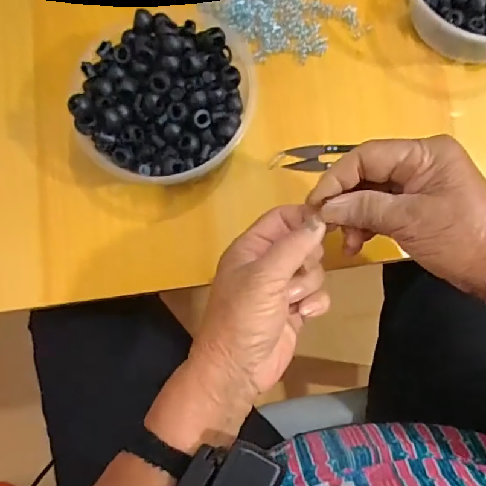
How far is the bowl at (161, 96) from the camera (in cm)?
37.5
